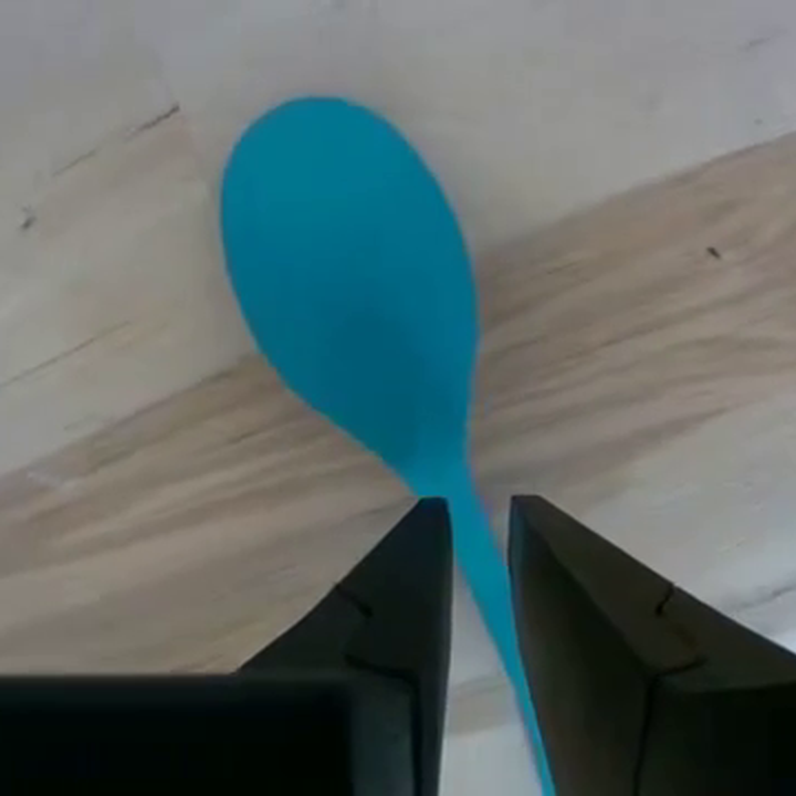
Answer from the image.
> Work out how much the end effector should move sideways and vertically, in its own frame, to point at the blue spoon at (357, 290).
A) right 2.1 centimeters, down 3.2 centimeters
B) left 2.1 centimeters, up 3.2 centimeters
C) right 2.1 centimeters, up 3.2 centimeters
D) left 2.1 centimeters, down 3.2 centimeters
B)
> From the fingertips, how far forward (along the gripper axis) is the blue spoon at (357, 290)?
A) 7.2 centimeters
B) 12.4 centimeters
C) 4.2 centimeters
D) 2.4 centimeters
D)
